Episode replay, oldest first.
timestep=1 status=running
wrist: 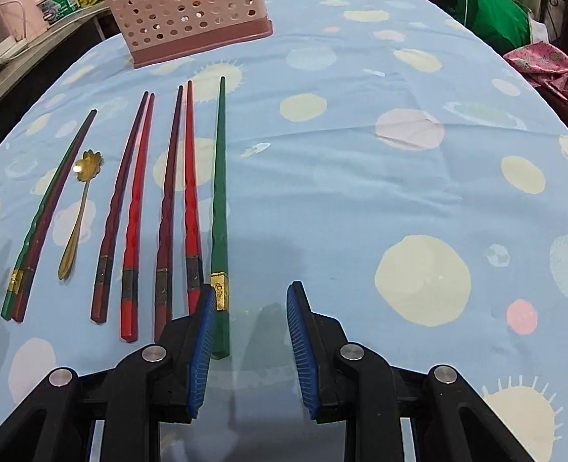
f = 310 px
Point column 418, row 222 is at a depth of 15.3 cm.
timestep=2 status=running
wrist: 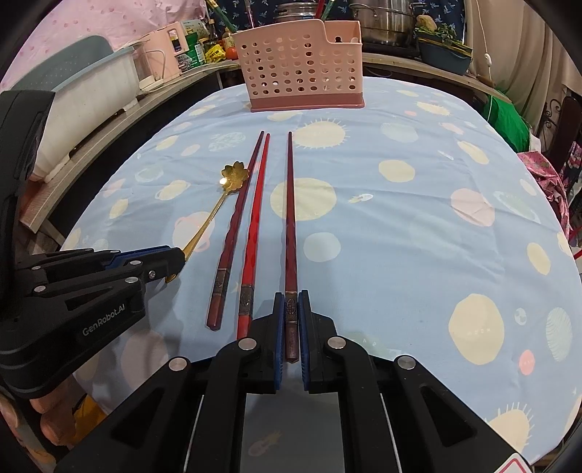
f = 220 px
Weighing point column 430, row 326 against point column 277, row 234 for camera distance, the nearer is point column 430, row 326.
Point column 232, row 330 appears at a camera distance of 12.3 cm.
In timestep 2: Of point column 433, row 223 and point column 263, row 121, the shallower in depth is point column 433, row 223.
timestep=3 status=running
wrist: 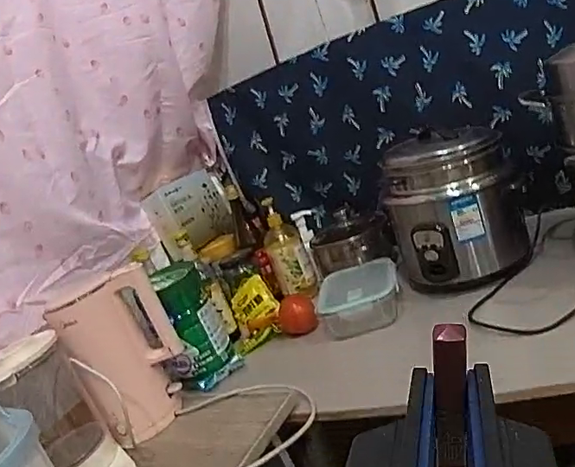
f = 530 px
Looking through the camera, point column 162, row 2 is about 116.8 cm away.
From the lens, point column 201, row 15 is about 126.1 cm away.
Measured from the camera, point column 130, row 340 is 79.3 cm away.
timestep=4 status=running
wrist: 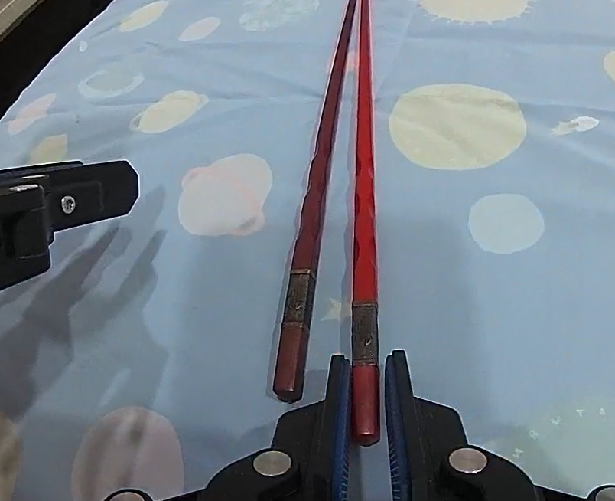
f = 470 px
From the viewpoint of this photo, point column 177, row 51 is 27.7 cm away.
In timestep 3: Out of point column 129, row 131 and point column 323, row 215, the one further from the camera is point column 323, row 215.
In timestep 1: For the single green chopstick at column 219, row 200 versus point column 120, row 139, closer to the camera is the single green chopstick at column 219, row 200.
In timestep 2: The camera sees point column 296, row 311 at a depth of 12.3 cm.
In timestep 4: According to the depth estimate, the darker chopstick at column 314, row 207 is 16.6 cm from the camera.
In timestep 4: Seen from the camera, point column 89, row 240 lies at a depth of 20.0 cm.
